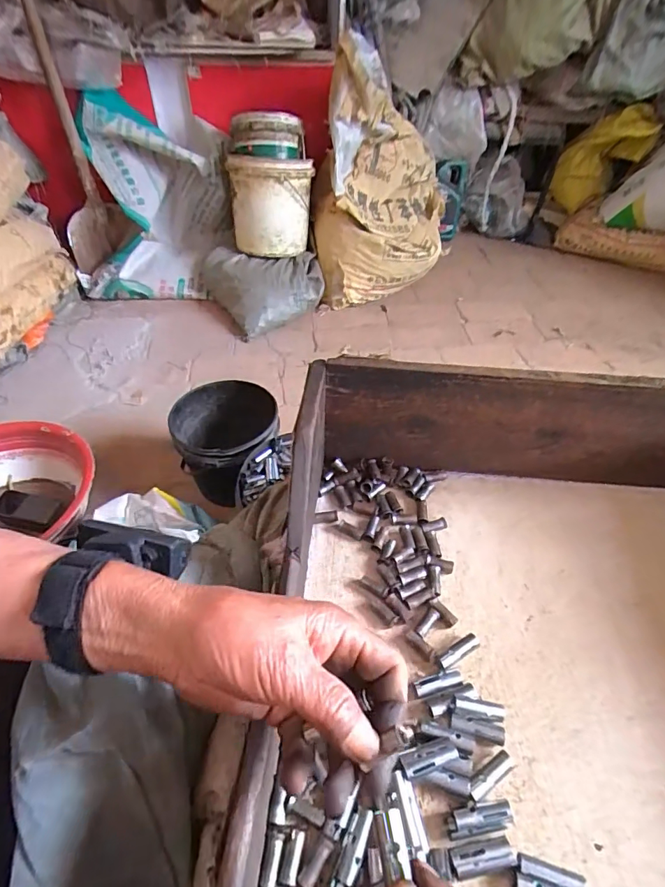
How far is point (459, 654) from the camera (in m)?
0.35
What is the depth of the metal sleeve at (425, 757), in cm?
29.3
